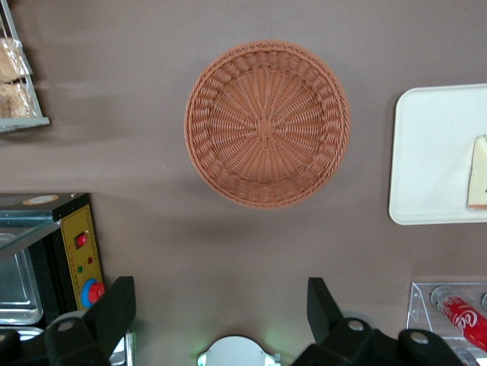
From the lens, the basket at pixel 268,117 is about 559 mm away.
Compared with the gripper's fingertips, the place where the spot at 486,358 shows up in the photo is lower.
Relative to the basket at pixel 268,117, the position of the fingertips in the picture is lower.
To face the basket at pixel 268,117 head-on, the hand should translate 57 mm to the right and 115 mm up.
